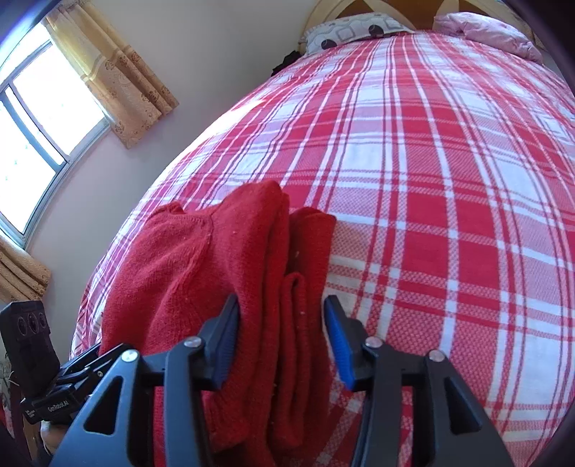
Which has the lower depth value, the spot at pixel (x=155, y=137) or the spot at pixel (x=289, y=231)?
the spot at pixel (x=289, y=231)
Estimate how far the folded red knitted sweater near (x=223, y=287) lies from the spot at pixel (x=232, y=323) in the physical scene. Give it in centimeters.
approx. 3.4 centimeters
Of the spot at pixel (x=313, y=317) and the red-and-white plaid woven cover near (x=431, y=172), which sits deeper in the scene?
the red-and-white plaid woven cover near (x=431, y=172)
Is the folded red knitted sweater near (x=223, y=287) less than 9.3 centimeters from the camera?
nope
